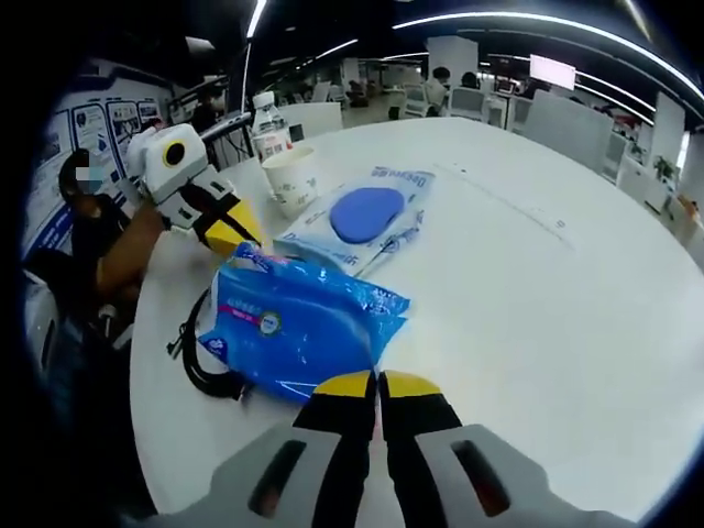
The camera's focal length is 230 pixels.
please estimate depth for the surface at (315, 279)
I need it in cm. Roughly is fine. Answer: 14 cm.
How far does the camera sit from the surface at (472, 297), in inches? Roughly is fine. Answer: 8 in.
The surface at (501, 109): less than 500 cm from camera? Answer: Yes.
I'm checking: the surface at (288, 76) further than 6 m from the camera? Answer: No.
